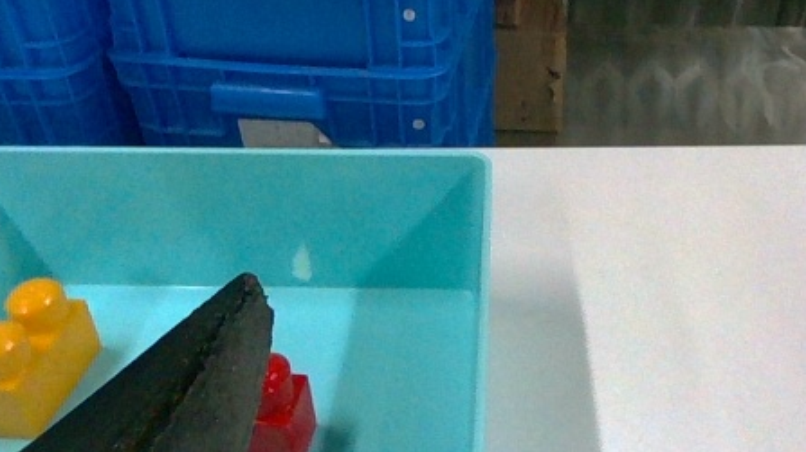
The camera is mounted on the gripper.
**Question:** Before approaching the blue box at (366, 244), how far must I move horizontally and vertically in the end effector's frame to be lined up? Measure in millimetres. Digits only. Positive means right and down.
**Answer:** [-95, 214]

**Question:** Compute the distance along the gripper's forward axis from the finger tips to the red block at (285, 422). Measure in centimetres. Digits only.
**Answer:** 13.9

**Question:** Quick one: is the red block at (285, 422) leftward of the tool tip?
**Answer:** yes

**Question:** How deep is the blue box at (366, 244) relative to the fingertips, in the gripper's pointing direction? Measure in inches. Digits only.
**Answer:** 10.6

